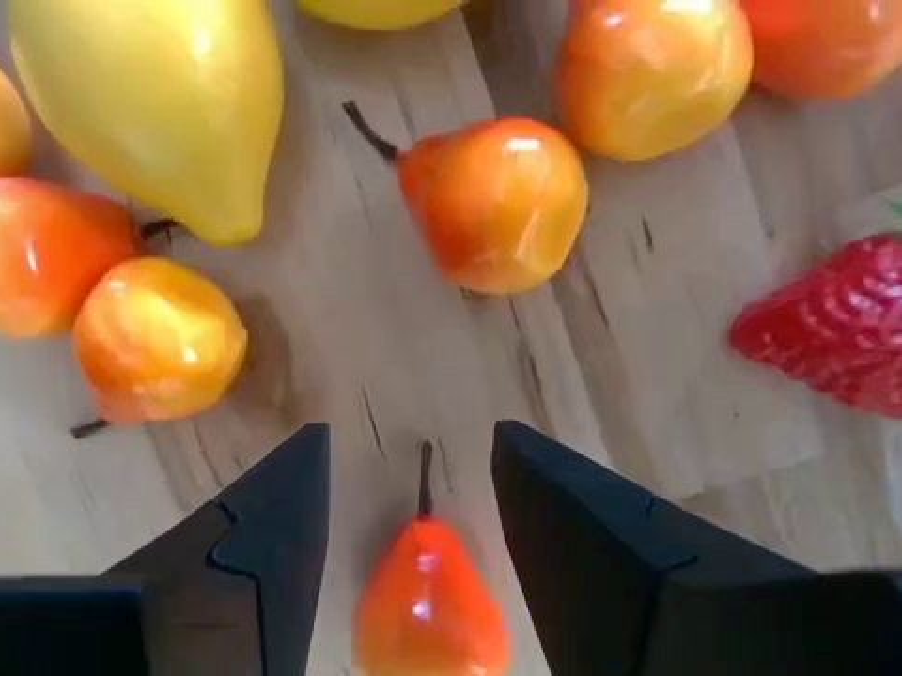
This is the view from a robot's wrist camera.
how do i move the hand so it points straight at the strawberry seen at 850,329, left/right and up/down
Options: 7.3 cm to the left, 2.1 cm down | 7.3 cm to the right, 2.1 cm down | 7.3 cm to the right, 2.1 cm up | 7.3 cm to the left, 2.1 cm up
7.3 cm to the right, 2.1 cm up
